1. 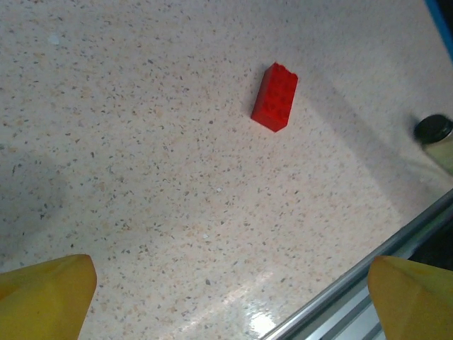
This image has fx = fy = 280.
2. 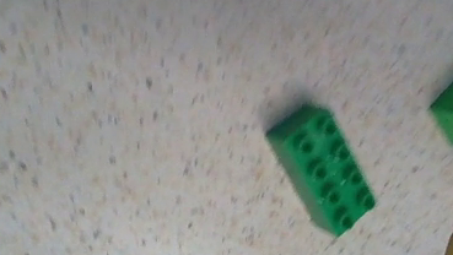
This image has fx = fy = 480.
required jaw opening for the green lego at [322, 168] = 1.3 inches
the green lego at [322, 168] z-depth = 9.5 inches
